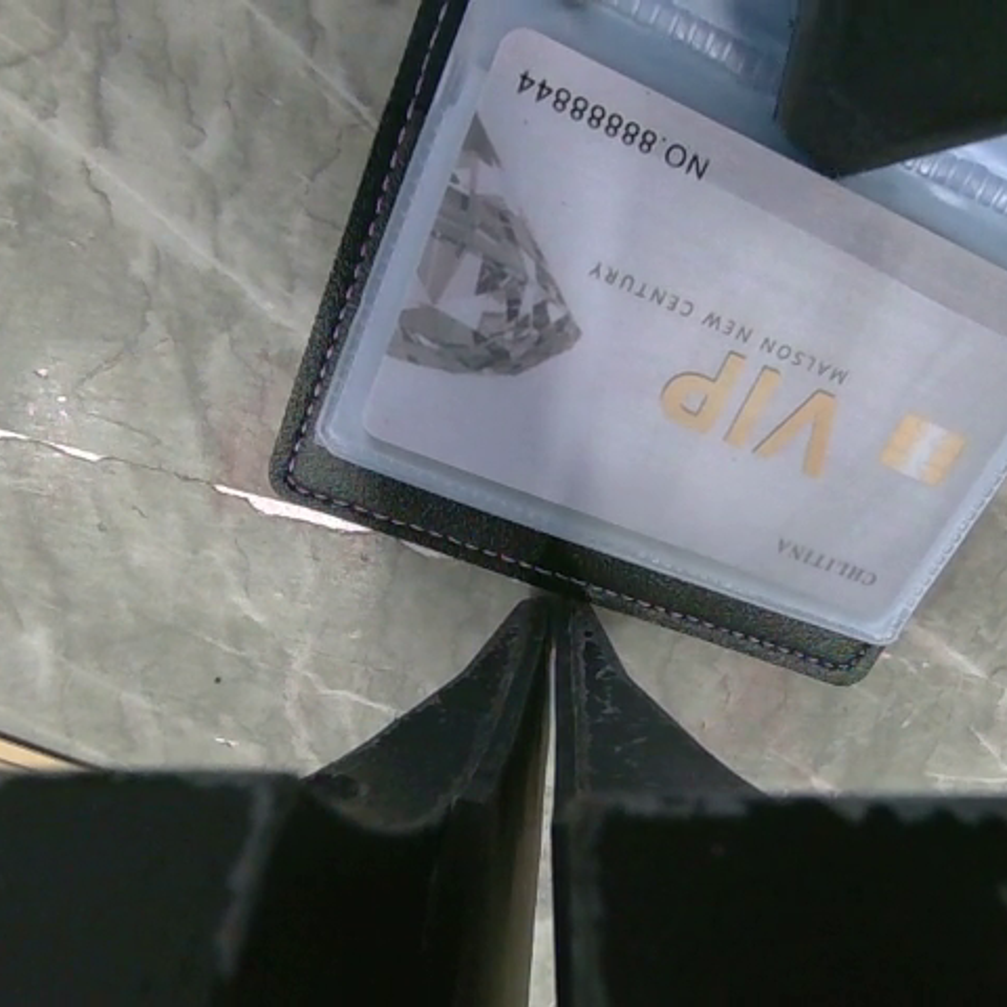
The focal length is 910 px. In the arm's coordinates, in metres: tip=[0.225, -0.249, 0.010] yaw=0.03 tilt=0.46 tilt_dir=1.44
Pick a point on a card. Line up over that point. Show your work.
Card: at (714, 372)
Going straight down, the gripper lands at: (553, 607)
Error right in the image ~ 0.022 m
Error up in the image ~ 0.044 m
Image right, in the arm's axes = (cos(yaw), sin(yaw)) = (cos(0.03), sin(0.03)) = (1.000, 0.030)
Image up, in the arm's axes = (-sin(yaw), cos(yaw)) = (-0.030, 1.000)
Move = error right * image right + error up * image up = 0.022 * (1.000, 0.030) + 0.044 * (-0.030, 1.000) = (0.021, 0.045) m
Goal = tip + move = (0.225, -0.249) + (0.021, 0.045) = (0.246, -0.204) m
Distance to move = sqrt(0.021**2 + 0.045**2) = 0.050 m
Lined up before moving (within 0.02 m)? 0.050 >= 0.02, so no
